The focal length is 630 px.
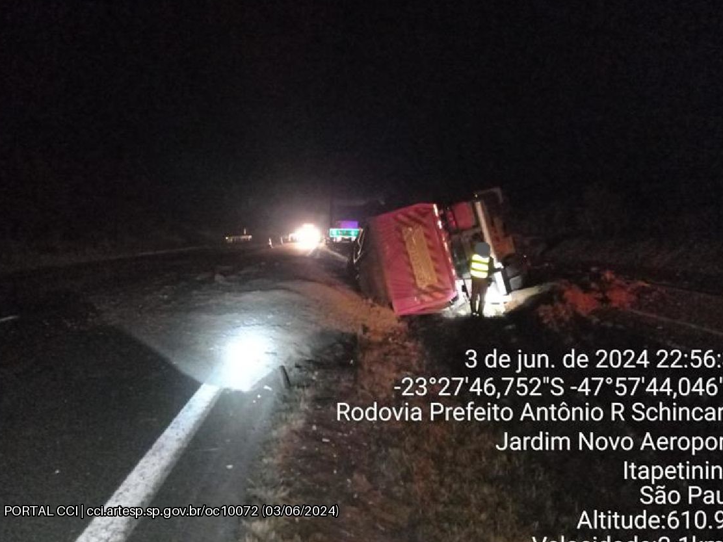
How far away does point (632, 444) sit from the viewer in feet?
22.5

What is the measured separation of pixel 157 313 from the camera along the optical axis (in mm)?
10059

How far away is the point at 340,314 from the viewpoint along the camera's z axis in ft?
37.7

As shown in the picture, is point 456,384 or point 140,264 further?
point 140,264

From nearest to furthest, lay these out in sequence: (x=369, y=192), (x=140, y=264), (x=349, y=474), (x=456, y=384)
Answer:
(x=349, y=474)
(x=456, y=384)
(x=140, y=264)
(x=369, y=192)

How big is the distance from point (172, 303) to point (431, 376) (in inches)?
189

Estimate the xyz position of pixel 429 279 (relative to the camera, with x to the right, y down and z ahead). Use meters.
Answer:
(1.26, 0.15, 11.59)

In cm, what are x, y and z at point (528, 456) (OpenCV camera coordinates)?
(168, 186, 626)

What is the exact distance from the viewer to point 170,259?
20.4m

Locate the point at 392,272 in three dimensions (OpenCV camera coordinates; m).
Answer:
(0.58, 0.03, 11.69)

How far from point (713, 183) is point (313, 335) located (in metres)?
23.1

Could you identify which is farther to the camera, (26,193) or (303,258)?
(26,193)

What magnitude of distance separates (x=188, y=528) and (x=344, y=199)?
27.1 m

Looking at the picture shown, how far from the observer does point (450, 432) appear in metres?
6.42

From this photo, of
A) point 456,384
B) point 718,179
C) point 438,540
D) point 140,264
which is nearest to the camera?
point 438,540

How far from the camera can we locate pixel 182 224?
163ft

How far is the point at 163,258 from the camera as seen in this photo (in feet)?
71.1

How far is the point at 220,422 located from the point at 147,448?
881 millimetres

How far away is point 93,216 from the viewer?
3619cm

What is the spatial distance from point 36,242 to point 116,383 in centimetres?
2335

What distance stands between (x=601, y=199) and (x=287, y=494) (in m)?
27.0

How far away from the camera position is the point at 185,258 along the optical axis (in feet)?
66.6
